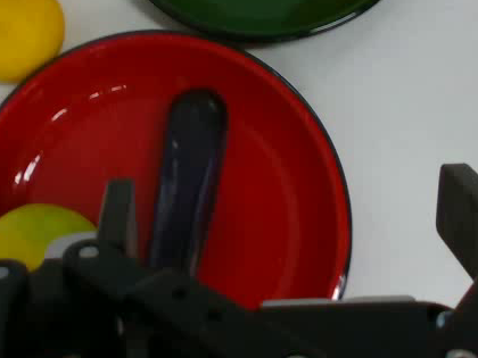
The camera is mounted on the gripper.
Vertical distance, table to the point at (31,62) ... 4 centimetres
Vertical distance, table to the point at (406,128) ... 0 centimetres
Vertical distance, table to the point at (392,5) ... 0 centimetres
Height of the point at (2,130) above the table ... 3 centimetres
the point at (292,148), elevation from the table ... 2 centimetres
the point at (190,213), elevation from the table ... 4 centimetres
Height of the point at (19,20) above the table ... 6 centimetres
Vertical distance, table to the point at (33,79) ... 4 centimetres
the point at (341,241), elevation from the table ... 3 centimetres
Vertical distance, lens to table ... 45 centimetres
